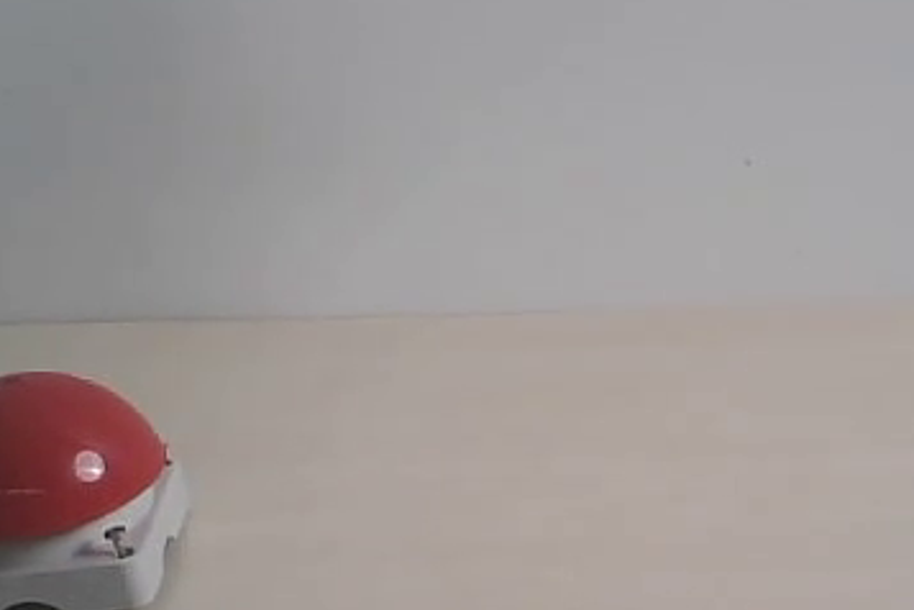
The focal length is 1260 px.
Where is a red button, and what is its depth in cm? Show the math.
Location: (26, 457)
Opposite edges: (13, 374), (45, 538)
Size in the image = sqrt((45 - 13)^2 + (538 - 374)^2) = 167 px
Physical size ≈ 6.5 cm
Depth = focal length * physical size / size in the image = 1260 * 6.5 / 167 = 49.0 cm
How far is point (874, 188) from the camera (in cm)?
69.1
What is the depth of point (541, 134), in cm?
66.7
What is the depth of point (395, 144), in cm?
66.7
